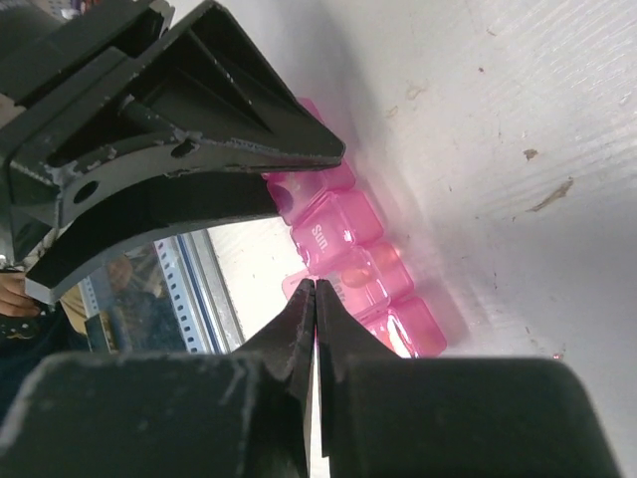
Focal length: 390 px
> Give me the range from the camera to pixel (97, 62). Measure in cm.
10.5 centimeters
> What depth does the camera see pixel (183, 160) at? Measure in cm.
12.4 centimeters
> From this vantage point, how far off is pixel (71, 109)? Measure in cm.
9.5 centimeters
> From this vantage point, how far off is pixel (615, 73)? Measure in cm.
11.2 centimeters
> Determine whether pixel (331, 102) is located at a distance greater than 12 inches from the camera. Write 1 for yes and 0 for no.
0
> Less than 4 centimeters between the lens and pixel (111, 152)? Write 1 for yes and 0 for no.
0
